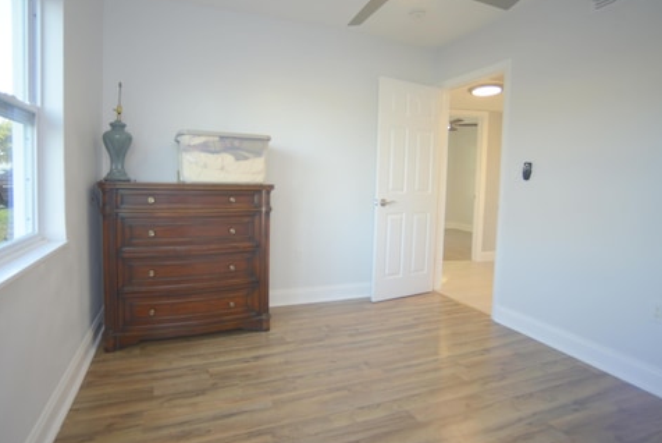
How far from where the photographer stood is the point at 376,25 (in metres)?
3.00

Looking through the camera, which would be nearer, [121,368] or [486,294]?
[121,368]

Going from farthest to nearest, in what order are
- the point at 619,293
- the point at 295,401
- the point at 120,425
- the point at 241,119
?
1. the point at 241,119
2. the point at 619,293
3. the point at 295,401
4. the point at 120,425

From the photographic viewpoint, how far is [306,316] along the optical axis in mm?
2946

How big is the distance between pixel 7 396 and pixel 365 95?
3.17 meters

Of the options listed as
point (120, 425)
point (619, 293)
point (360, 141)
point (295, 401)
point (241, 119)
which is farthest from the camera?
point (360, 141)

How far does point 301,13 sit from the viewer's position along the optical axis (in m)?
2.74

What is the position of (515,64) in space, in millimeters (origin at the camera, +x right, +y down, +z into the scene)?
(1471, -1279, 2819)

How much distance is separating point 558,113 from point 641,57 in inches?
20.4

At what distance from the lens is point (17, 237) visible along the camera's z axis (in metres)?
1.38

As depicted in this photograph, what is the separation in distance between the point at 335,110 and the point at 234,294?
188cm

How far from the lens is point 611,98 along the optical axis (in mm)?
2284

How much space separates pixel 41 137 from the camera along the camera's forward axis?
4.89ft

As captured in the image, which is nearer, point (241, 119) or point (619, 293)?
point (619, 293)

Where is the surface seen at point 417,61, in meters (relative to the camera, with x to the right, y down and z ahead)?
(0.88, -1.66, 3.52)

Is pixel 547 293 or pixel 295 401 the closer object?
pixel 295 401

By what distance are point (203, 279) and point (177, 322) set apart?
0.33 metres

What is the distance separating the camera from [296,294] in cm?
322

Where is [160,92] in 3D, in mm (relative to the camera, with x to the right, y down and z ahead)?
(-1372, -1031, 2547)

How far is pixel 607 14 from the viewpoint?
2256 millimetres

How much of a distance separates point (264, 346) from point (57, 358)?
120 centimetres

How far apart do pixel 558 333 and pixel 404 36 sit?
9.18ft

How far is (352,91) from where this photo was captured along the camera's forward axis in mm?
3220
